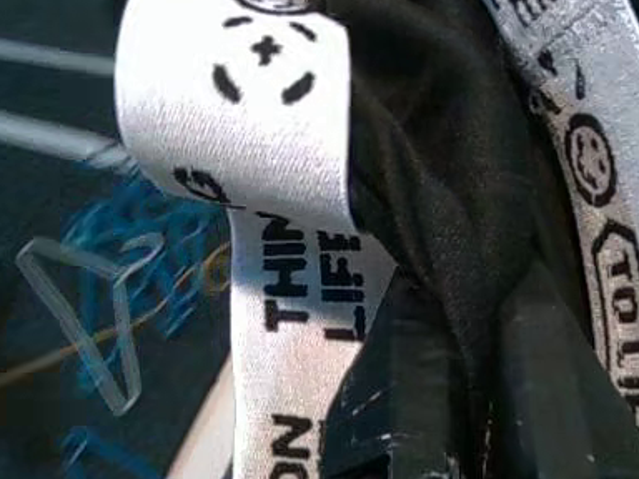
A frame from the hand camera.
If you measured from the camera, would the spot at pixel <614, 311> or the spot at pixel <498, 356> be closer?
the spot at pixel <498, 356>
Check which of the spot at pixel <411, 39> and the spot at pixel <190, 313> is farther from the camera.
the spot at pixel <190, 313>
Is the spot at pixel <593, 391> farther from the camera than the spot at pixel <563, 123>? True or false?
false
